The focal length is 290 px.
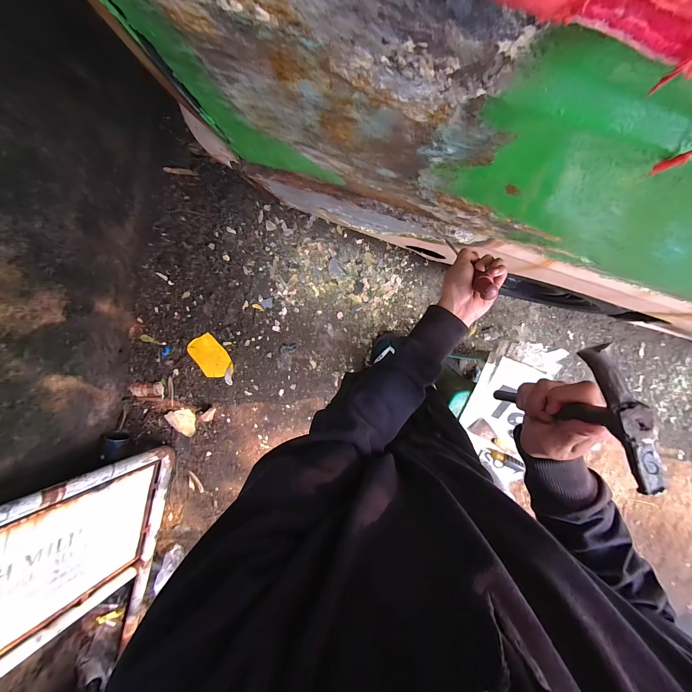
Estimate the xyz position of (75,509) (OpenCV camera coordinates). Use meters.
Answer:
(-0.973, 0.588, 1.047)

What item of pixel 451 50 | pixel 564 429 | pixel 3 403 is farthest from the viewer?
pixel 3 403

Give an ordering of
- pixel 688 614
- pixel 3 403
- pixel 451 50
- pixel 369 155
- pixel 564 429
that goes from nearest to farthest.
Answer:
pixel 451 50 < pixel 564 429 < pixel 369 155 < pixel 3 403 < pixel 688 614

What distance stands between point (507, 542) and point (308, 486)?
0.595ft

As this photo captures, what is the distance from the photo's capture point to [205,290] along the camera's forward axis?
1262mm

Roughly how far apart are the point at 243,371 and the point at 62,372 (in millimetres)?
627

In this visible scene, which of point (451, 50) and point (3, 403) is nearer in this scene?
point (451, 50)

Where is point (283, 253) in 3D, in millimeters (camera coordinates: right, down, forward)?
(-273, -403, 1263)

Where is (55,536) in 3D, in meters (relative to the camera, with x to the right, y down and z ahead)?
(-1.015, 0.665, 1.016)

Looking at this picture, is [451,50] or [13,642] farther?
[13,642]

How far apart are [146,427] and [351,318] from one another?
108.8cm

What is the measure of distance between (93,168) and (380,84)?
49.91 inches

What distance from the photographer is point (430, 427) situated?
0.516m

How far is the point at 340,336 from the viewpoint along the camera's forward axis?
4.234 ft

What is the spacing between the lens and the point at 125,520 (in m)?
1.259

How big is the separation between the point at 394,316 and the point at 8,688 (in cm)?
216.2

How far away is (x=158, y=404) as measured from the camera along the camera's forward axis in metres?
1.362

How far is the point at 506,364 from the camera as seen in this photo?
0.838 meters

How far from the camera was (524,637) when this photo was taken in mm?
163

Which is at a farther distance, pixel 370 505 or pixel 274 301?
pixel 274 301

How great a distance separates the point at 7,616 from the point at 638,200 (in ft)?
6.004

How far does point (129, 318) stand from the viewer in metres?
1.266

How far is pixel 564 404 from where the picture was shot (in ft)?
0.855
